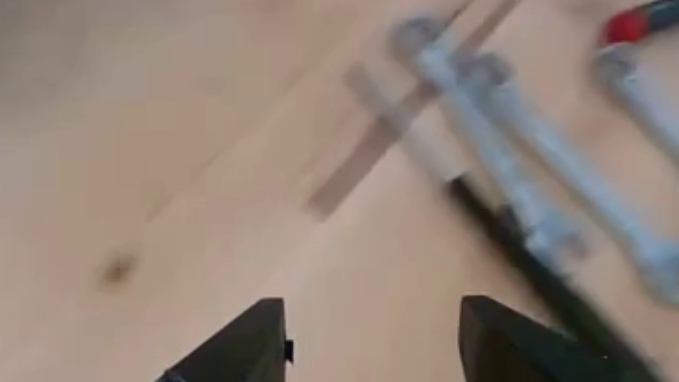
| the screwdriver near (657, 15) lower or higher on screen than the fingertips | higher |
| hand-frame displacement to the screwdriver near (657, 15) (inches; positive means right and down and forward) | 5.8, -2.0, 7.7 |
